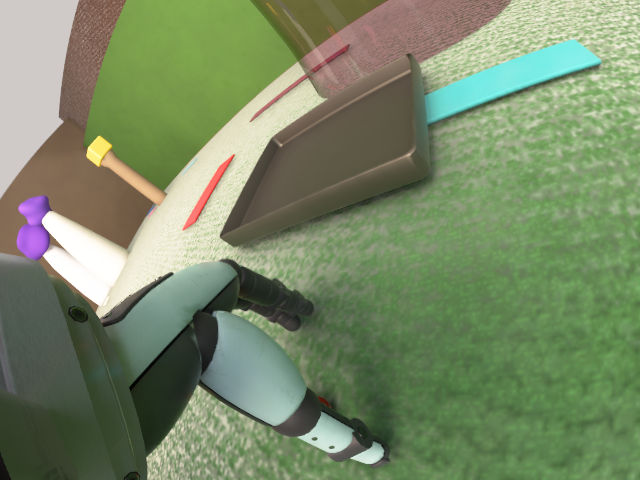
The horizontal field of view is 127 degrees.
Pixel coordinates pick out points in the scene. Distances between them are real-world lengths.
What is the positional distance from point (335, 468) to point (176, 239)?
2.151 feet

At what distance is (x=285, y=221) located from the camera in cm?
25.5

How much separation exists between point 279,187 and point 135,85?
7.849 feet

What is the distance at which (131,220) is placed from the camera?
2.959 meters

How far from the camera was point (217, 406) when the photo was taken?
200 millimetres

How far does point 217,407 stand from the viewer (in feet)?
0.655

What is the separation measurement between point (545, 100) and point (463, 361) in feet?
0.597

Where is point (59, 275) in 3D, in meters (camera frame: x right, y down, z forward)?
(-2.774, 0.378, 2.181)

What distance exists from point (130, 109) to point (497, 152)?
9.283ft

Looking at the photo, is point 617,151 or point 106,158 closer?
point 617,151

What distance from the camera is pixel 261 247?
0.980 feet

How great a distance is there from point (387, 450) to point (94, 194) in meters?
3.735

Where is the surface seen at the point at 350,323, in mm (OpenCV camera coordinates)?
(18, 49, 165)

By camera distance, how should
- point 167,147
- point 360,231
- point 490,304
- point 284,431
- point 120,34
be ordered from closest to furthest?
1. point 284,431
2. point 490,304
3. point 360,231
4. point 120,34
5. point 167,147

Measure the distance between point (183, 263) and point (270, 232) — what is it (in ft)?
0.961

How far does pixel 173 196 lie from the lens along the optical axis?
1.304 metres

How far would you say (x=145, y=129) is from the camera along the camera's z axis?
7.255 ft

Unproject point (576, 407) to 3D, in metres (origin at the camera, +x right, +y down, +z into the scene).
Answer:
(0.094, 0.062, 0.063)

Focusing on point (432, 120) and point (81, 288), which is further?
point (81, 288)

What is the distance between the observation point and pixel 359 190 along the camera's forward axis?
0.201 m

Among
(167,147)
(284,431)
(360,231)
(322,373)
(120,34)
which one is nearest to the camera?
(284,431)

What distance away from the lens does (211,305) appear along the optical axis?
0.082 meters

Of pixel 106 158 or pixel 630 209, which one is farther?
pixel 106 158
